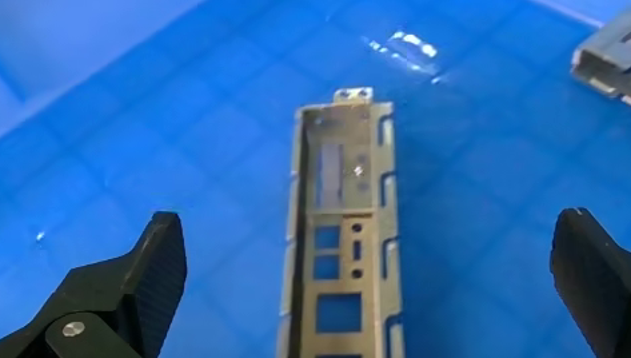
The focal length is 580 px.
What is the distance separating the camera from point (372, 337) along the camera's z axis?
0.579 feet

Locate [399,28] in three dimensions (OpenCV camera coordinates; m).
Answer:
(0.039, -0.069, 0.271)

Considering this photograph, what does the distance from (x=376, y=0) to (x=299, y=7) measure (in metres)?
0.038

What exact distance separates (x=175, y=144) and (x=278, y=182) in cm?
5.1

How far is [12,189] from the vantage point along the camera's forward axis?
0.811 feet

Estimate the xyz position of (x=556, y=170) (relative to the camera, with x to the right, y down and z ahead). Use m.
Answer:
(0.089, -0.003, 0.212)

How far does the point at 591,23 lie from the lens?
0.825 ft

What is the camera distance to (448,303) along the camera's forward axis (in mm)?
188

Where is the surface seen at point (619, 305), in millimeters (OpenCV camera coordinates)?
(65, 27, 120)

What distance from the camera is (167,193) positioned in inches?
9.19

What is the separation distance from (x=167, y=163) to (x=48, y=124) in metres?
0.067

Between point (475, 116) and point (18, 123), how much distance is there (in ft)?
0.672

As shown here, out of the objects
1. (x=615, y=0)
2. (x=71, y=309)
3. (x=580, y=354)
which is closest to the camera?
(x=71, y=309)

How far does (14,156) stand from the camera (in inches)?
10.14

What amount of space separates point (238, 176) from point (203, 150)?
0.88 inches

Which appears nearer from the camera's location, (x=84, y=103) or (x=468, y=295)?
(x=468, y=295)

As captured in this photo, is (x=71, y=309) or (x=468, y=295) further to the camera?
(x=468, y=295)

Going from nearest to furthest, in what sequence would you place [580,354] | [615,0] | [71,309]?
[71,309] < [580,354] < [615,0]

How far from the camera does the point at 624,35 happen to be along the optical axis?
0.227m

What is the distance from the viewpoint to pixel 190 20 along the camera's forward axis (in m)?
0.296

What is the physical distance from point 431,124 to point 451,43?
4.9cm

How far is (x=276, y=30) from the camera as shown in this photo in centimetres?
28.3

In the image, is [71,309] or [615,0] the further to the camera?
[615,0]
